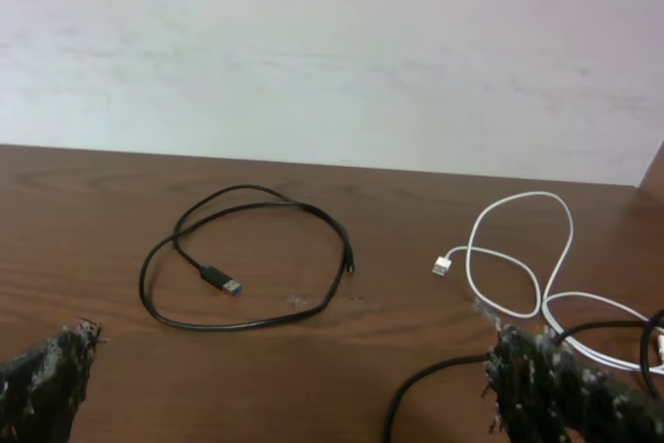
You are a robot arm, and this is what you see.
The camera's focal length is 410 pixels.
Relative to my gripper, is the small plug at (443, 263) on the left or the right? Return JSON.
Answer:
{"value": "right"}
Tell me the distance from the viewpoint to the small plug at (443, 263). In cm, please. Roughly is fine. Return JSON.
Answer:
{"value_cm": 41}
